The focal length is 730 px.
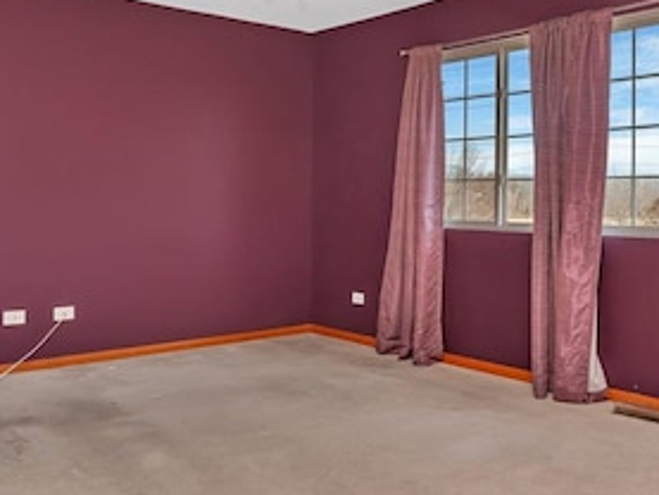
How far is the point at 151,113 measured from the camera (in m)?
5.47

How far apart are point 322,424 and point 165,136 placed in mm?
2769

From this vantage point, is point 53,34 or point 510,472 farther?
point 53,34

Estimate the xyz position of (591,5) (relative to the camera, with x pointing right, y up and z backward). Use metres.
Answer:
(1.58, 1.46, -4.23)

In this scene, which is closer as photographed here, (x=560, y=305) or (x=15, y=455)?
(x=15, y=455)

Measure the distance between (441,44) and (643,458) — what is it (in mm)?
3107

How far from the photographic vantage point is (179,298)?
5.68 meters

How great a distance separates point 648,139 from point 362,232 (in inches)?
96.9

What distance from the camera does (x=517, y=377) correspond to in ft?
15.5

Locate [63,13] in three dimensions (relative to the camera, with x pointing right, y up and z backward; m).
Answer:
(-1.85, 1.64, -5.05)

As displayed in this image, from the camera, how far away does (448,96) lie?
5.21m

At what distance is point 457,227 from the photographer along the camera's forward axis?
5.16 meters

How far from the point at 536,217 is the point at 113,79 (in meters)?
3.15

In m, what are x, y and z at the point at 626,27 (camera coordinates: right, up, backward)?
(1.75, 1.29, -4.12)

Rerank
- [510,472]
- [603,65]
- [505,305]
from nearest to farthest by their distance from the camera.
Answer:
[510,472], [603,65], [505,305]

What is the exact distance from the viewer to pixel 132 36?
17.5 feet

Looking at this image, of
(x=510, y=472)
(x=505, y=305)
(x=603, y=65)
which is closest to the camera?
(x=510, y=472)

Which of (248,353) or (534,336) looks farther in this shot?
(248,353)

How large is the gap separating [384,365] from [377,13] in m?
2.71

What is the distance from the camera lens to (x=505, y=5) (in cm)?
472

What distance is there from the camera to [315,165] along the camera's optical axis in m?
6.35

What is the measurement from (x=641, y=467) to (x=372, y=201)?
3146 mm

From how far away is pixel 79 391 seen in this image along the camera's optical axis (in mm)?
4483
